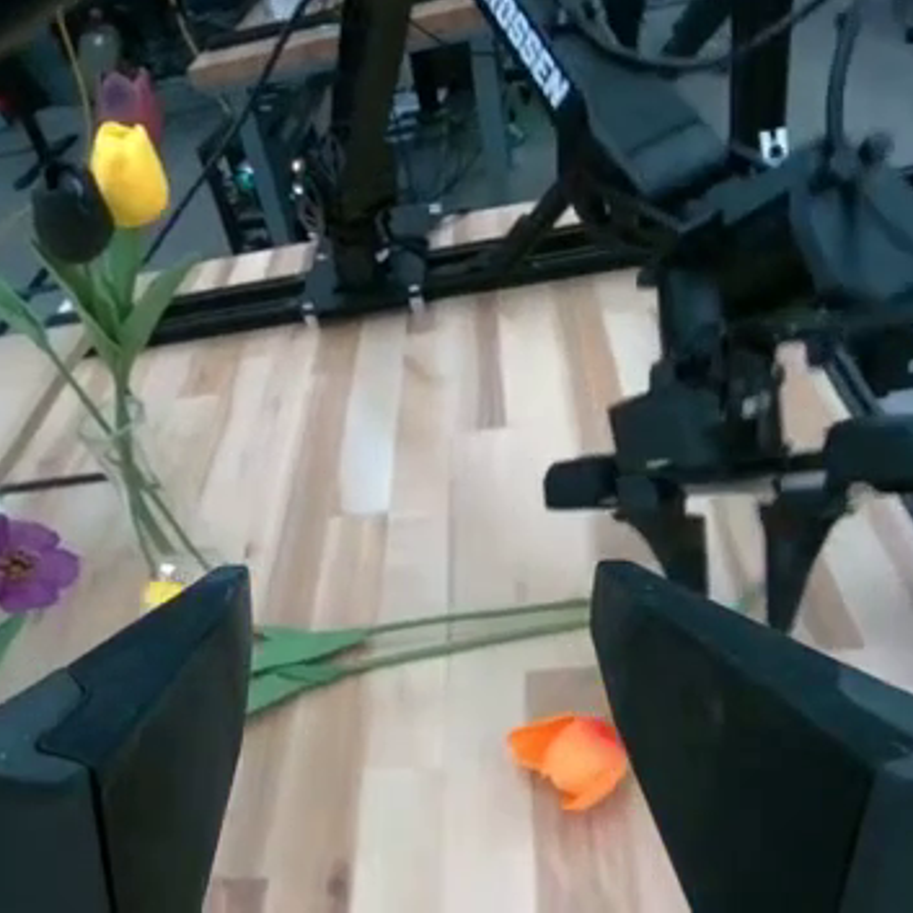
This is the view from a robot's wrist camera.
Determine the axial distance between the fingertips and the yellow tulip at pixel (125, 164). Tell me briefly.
Close to 11.6 inches.

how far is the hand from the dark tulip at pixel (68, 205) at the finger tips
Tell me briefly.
The dark tulip at pixel (68, 205) is 11.8 inches away.

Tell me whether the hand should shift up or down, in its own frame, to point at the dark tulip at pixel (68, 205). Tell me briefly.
Go up.

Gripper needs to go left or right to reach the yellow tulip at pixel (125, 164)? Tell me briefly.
That's left.

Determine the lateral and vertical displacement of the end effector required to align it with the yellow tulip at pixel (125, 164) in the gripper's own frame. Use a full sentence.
Move the gripper 4.4 inches to the left and 2.0 inches up.

